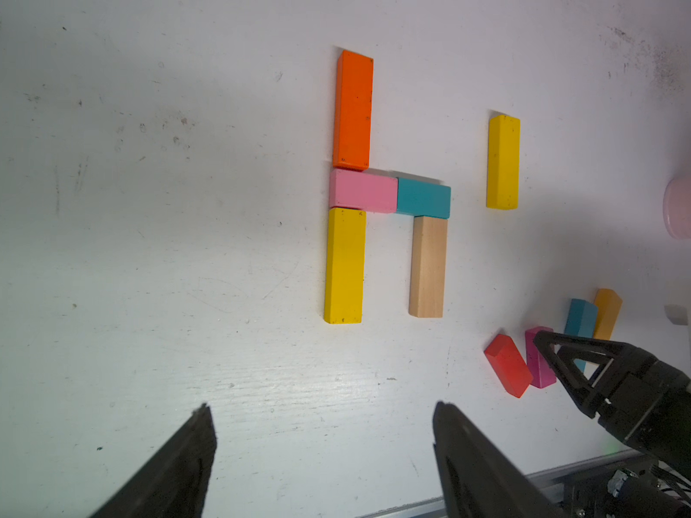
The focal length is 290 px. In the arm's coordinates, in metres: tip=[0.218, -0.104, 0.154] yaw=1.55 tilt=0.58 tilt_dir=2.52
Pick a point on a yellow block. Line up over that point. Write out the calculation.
Yellow block: at (347, 220)
Going straight down, the gripper lands at: (266, 323)
Gap right in the picture ≈ 0.062 m
Gap up in the picture ≈ 0.077 m
Picture right, in the arm's axes = (cos(yaw), sin(yaw)) = (cos(1.55), sin(1.55)) = (0.021, 1.000)
Picture up, in the arm's axes = (-sin(yaw), cos(yaw)) = (-1.000, 0.021)
Move = gap right × picture right + gap up × picture up = 0.062 × (0.021, 1.000) + 0.077 × (-1.000, 0.021) = (-0.076, 0.064) m
Goal = tip + move = (0.218, -0.104) + (-0.076, 0.064) = (0.142, -0.040) m
Distance to move = √((-0.076)² + 0.064²) = 0.099 m
Lined up before moving (within 0.02 m)? 0.099 ≥ 0.02, so no
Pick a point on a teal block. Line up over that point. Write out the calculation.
Teal block: at (424, 198)
Going straight down, the gripper lands at: (266, 323)
Gap right in the picture ≈ 0.140 m
Gap up in the picture ≈ 0.099 m
Picture right, in the arm's axes = (cos(yaw), sin(yaw)) = (cos(1.55), sin(1.55)) = (0.021, 1.000)
Picture up, in the arm's axes = (-sin(yaw), cos(yaw)) = (-1.000, 0.021)
Move = gap right × picture right + gap up × picture up = 0.140 × (0.021, 1.000) + 0.099 × (-1.000, 0.021) = (-0.096, 0.142) m
Goal = tip + move = (0.218, -0.104) + (-0.096, 0.142) = (0.122, 0.038) m
Distance to move = √((-0.096)² + 0.142²) = 0.171 m
Lined up before moving (within 0.02 m)? 0.171 ≥ 0.02, so no
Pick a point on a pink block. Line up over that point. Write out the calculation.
Pink block: at (361, 191)
Going straight down, the gripper lands at: (266, 323)
Gap right in the picture ≈ 0.075 m
Gap up in the picture ≈ 0.101 m
Picture right, in the arm's axes = (cos(yaw), sin(yaw)) = (cos(1.55), sin(1.55)) = (0.021, 1.000)
Picture up, in the arm's axes = (-sin(yaw), cos(yaw)) = (-1.000, 0.021)
Move = gap right × picture right + gap up × picture up = 0.075 × (0.021, 1.000) + 0.101 × (-1.000, 0.021) = (-0.099, 0.077) m
Goal = tip + move = (0.218, -0.104) + (-0.099, 0.077) = (0.119, -0.027) m
Distance to move = √((-0.099)² + 0.077²) = 0.125 m
Lined up before moving (within 0.02 m)? 0.125 ≥ 0.02, so no
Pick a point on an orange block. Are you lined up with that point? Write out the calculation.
Orange block: at (355, 67)
Going straight down, the gripper lands at: (266, 323)
Gap right in the picture ≈ 0.070 m
Gap up in the picture ≈ 0.196 m
Picture right, in the arm's axes = (cos(yaw), sin(yaw)) = (cos(1.55), sin(1.55)) = (0.021, 1.000)
Picture up, in the arm's axes = (-sin(yaw), cos(yaw)) = (-1.000, 0.021)
Move = gap right × picture right + gap up × picture up = 0.070 × (0.021, 1.000) + 0.196 × (-1.000, 0.021) = (-0.195, 0.074) m
Goal = tip + move = (0.218, -0.104) + (-0.195, 0.074) = (0.023, -0.030) m
Distance to move = √((-0.195)² + 0.074²) = 0.209 m
Lined up (within 0.02 m)? 0.209 ≥ 0.02, so no
